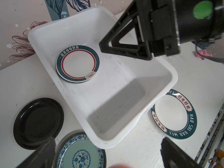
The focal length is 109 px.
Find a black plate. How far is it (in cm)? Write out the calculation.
Location: (38, 122)
Endpoints: (27, 104), (47, 138)
Span in the image = sqrt((47 - 27)**2 + (138 - 104)**2) = 39 px
Actual span ~ 13.1 cm
Distance from the camera = focal length * actual span / span in the image = 109 * 13.1 / 39 = 36.6 cm
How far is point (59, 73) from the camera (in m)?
0.425
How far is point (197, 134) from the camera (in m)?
0.404
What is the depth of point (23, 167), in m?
0.064
